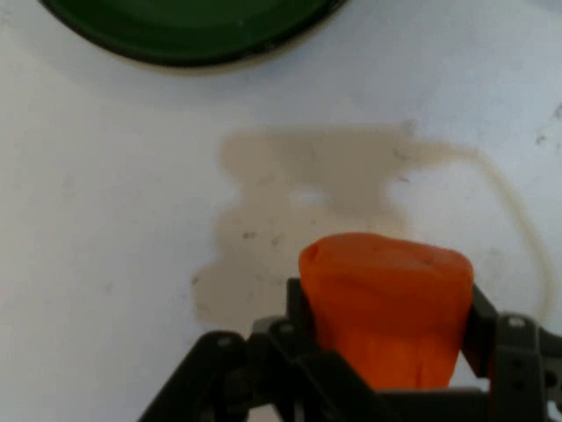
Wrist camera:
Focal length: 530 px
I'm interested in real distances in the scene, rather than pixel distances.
Distance, the point at (x=529, y=284) to the point at (x=49, y=264)?

~26.4 centimetres

I need to know: is the point at (x=49, y=264) nearer the camera than the point at (x=520, y=196) is? (Y/N)

N

Compute the depth of the point at (x=409, y=154) in camera coordinates.

Maybe 26.8 centimetres.

need distance the point at (x=106, y=316) to the point at (x=165, y=169)

Estimated: 9.4 centimetres.

